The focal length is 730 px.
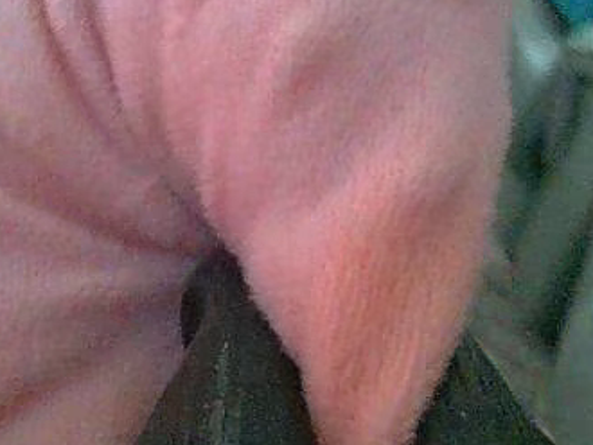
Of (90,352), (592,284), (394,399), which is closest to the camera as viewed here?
(394,399)

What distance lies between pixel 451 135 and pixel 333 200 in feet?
0.04

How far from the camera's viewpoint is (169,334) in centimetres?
10.4

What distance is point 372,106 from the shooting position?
0.07 meters

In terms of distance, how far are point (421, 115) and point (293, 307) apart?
0.02 metres

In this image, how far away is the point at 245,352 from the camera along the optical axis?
0.07 meters

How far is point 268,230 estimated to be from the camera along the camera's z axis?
73 millimetres

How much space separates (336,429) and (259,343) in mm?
11

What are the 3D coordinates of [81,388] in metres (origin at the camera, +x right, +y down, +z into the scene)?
(-0.029, 0.022, 0.096)

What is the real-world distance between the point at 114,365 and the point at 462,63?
0.198 ft

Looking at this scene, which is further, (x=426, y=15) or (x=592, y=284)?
(x=592, y=284)

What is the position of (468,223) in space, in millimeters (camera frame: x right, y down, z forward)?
(15, 0, 65)

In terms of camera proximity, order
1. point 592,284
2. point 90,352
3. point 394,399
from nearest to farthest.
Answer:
point 394,399 → point 90,352 → point 592,284

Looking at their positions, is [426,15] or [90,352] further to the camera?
[90,352]

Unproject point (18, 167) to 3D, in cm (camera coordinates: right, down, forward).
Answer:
(-3.9, -0.8, 10.1)

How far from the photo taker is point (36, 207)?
101mm

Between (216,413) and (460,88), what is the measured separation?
0.121ft

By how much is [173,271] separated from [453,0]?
54mm

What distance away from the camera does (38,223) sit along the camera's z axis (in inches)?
3.96

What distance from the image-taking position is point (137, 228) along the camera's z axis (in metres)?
0.10

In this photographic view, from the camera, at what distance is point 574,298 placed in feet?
3.63

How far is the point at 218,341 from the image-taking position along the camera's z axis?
69 millimetres

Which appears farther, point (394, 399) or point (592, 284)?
point (592, 284)
